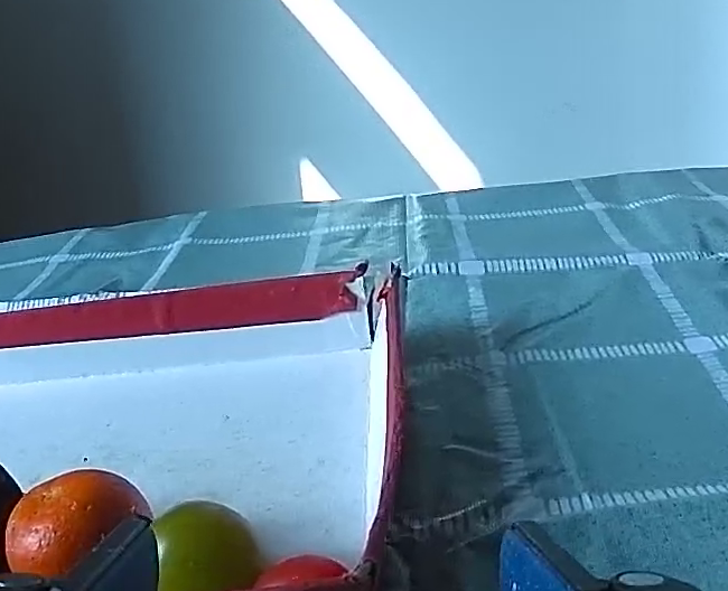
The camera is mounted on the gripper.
The distance between the lens and the surface at (628, 161) is 38.6 inches.
The surface at (127, 45) is more remote from the camera than the surface at (246, 420) by 32.3 inches.
Looking through the camera, the surface at (632, 444) is about 10.6 inches away.
Measured from the camera, the surface at (25, 152) is 48.9 inches away.
The surface at (127, 45) and the surface at (617, 433) sit about 40.8 inches from each other.
